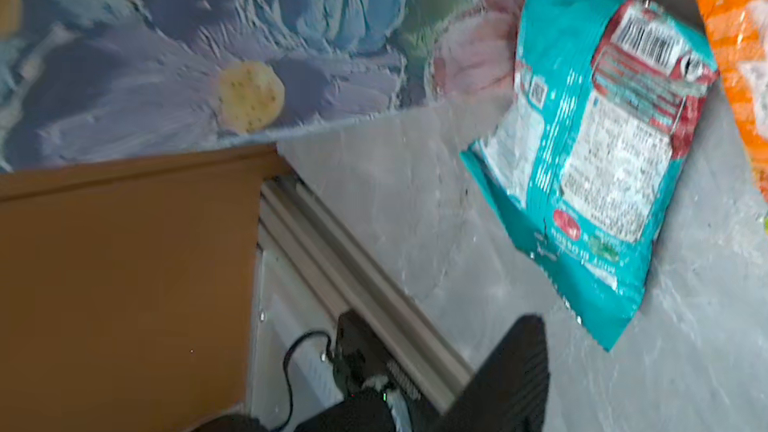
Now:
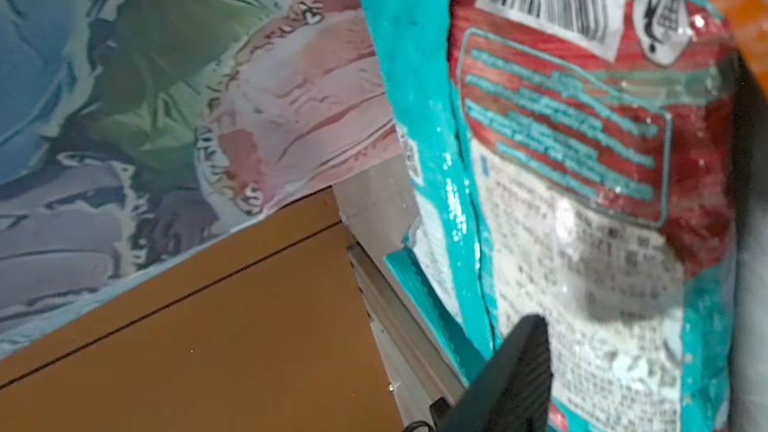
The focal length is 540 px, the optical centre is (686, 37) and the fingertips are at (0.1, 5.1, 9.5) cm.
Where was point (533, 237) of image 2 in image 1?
[609, 134]
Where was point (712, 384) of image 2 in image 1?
[662, 213]
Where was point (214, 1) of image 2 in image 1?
out of view
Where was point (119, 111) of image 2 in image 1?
[408, 32]
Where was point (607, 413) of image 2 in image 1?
[611, 219]
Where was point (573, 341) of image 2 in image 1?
[610, 182]
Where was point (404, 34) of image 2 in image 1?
[566, 38]
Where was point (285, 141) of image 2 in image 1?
[456, 69]
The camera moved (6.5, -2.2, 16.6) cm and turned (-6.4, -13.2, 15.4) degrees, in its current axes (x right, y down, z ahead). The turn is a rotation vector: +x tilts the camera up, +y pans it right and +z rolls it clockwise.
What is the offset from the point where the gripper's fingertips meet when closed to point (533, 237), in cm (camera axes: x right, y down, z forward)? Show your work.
In image 1: (609, 134)
Lens distortion: small
With the camera's turn undone = (609, 134) rotated by (6.4, 13.2, -15.4) degrees = (753, 73)
Disparity in x = 753 - 533 = 220 px
Pixels from centre = 753 - 686 = 67 px
Depth = (focal length · move right - pixels from centre · move ahead) / disparity = (540 · 6.5 - 67 · 16.6) / 220 = (3510 - 1112.2) / 220 = 2397.8 / 220 = 10.9 cm
Right of the camera ≈ -3.1 cm
Down from the camera ≈ 3.8 cm
Offset = (right, down, depth) - fingertips = (-3.1, 3.8, 10.9) - (0.1, 5.1, 9.5) = (-3.2, -1.3, 1.4) cm
Between the fingers? no
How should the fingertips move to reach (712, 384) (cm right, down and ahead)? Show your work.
In image 1: (662, 213)
Lens distortion: small
With the camera's turn undone = (662, 213) rotated by (6.4, 13.2, -15.4) degrees = (825, 136)
Disparity in y = 136 - 384 = -248 px
Pixels from centre = 136 - 37 = 99 px
Depth = (focal length · move down - pixels from centre · move ahead) / disparity = (540 · (-2.2) - 99 · 16.6) / (-248) = (-1188 - 1643.4) / (-248) = -2831.4 / (-248) = 11.4 cm
Right of the camera ≈ 0.5 cm
Down from the camera ≈ 6.8 cm
Offset = (right, down, depth) - fingertips = (0.5, 6.8, 11.4) - (0.1, 5.1, 9.5) = (0.4, 1.7, 1.9) cm
Between the fingers? no
